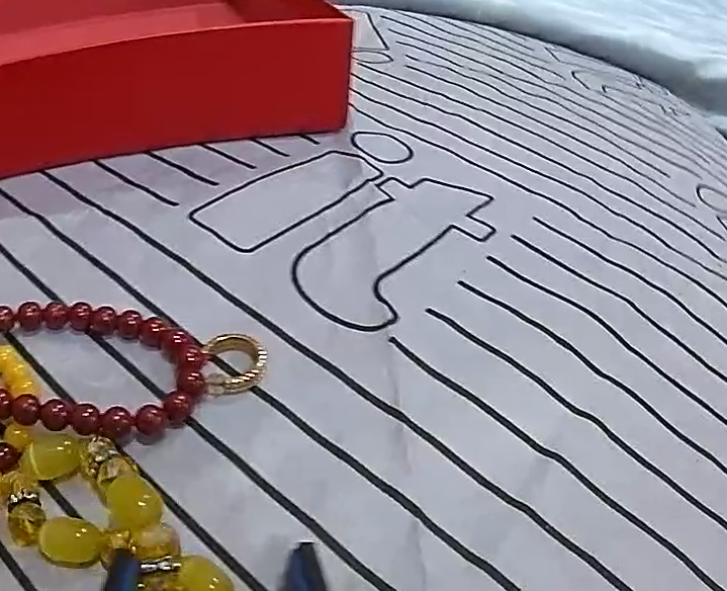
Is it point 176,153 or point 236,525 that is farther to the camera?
point 176,153

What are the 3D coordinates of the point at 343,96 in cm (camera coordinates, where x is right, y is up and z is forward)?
(-0.5, 8.3, 25.2)

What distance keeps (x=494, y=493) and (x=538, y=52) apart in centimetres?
36.2

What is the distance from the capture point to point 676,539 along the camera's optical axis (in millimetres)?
137

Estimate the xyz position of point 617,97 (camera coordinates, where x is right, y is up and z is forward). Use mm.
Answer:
(169, 132, 371)

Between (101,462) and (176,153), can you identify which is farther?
(176,153)

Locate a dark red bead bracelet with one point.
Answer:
(92, 323)

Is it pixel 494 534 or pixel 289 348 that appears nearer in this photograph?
pixel 494 534

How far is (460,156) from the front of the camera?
0.860 feet

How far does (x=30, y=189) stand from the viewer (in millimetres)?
214

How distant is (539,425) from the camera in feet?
0.518

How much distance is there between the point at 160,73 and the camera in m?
0.217

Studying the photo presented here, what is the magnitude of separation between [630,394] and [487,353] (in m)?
0.045

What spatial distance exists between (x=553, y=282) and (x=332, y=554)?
12.1 cm

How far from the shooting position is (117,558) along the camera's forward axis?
0.101m

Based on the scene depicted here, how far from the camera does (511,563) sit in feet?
0.418

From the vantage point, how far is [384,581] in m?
0.121

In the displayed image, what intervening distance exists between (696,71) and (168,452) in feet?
1.640

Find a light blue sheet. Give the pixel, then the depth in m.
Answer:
(618, 39), 0.435 m
